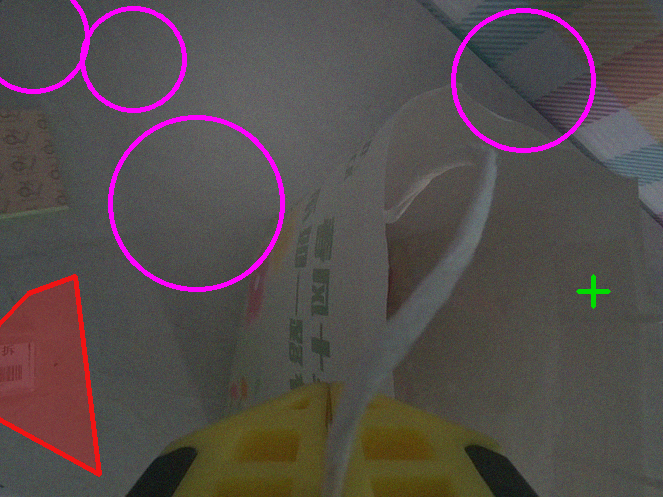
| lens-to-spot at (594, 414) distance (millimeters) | 211 |
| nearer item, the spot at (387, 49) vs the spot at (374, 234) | spot at (374, 234) |
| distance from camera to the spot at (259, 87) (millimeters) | 406 |
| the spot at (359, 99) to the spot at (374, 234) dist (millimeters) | 375 |
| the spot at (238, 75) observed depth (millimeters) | 398 |
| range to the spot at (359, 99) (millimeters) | 462 |
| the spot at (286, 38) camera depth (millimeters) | 429 |
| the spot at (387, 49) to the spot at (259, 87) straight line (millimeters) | 186 |
